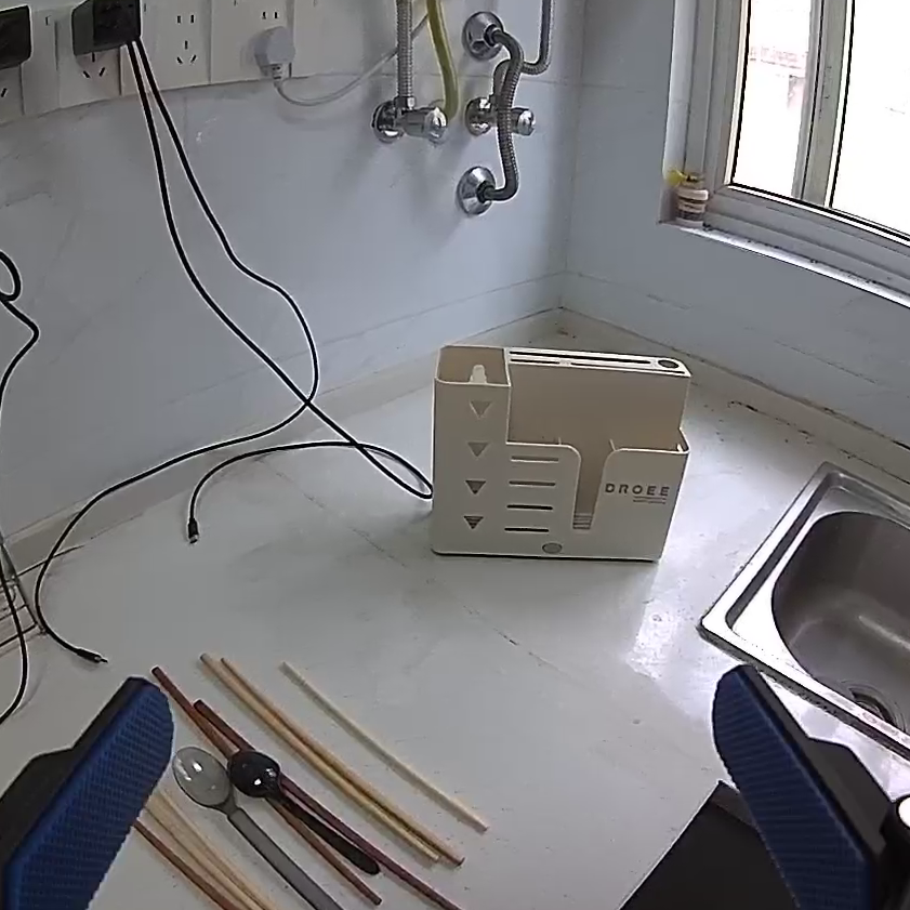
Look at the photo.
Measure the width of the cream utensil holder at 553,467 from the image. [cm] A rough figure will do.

21 cm

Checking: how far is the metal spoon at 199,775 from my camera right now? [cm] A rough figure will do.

Approximately 39 cm.

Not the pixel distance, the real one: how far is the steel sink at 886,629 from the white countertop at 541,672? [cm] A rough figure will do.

My estimate is 51 cm.

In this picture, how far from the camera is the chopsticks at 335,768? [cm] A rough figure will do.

About 41 cm.

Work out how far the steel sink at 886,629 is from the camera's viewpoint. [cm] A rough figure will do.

68 cm.

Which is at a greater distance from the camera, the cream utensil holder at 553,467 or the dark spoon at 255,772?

The cream utensil holder is more distant.

